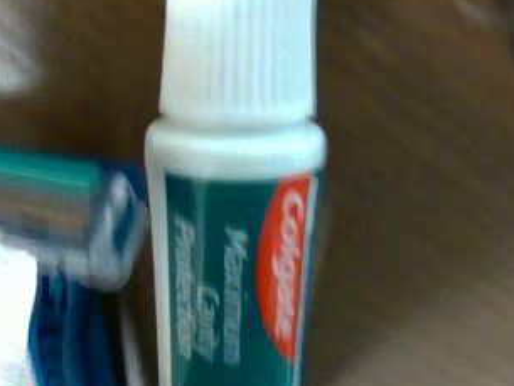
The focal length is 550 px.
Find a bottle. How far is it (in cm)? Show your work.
Location: (235, 139)
Opposite edges: (154, 244), (310, 244)
Span in pixels = 310 - 154 = 156 px
True span ~ 1.9 cm
Depth = focal length * true span / span in pixels = 550 * 1.9 / 156 = 6.7 cm
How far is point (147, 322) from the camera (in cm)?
9.5
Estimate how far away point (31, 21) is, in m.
0.074
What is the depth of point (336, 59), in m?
0.077
